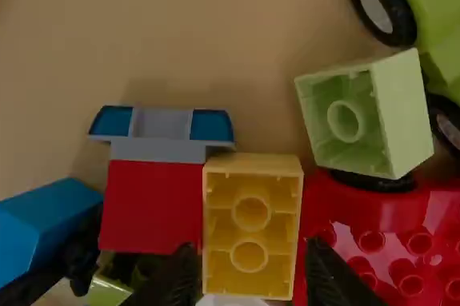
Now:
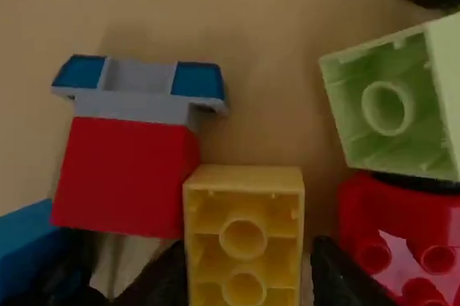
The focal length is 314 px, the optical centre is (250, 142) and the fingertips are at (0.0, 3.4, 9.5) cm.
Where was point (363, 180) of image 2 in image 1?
[324, 177]
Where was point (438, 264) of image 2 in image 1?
[371, 245]
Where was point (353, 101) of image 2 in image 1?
[320, 113]
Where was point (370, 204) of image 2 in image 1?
[328, 196]
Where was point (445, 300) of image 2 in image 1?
[375, 272]
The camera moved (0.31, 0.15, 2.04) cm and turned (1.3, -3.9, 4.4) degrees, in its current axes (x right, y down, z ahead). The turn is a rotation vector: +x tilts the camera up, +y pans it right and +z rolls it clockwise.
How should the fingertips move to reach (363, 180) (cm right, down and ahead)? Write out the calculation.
Same point in image 1: (324, 177)
Lens distortion: small
With the camera's turn undone = (324, 177) rotated by (-1.3, 3.9, -4.4) degrees = (350, 178)
Parallax in x = 350 - 363 = -13 px
Pixels from centre = 350 - 250 = 100 px
Depth = (focal length * move right - pixels from centre * move ahead) / parallax = (314 * 0.31 - 100 * 2.04) / (-13) = (97.34 - 204) / (-13) = -106.66 / (-13) = 8.2 cm
Right of the camera = (x - centre x) * depth / focal length = (363 - 250) * 8.2 / 314 = 3.0 cm
Down from the camera = (y - centre y) * depth / focal length = (180 - 142) * 8.2 / 314 = 1.0 cm
Offset = (right, down, depth) - fingertips = (3.0, 1.0, 8.2) - (0.0, 3.4, 9.5) = (3.0, -2.4, -1.3) cm
Between the fingers? no
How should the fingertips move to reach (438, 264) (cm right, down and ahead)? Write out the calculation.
Same point in image 1: (371, 245)
Lens distortion: small, but the shift is too small to rely on once the turn is undone
Depth ≈ 7.9 cm
Right of the camera = (x - centre x) * depth / focal length = (438 - 250) * 7.9 / 314 = 4.7 cm
Down from the camera = (y - centre y) * depth / focal length = (264 - 142) * 7.9 / 314 = 3.1 cm
Offset = (right, down, depth) - fingertips = (4.7, 3.1, 7.9) - (0.0, 3.4, 9.5) = (4.7, -0.3, -1.6) cm
Between the fingers? maybe
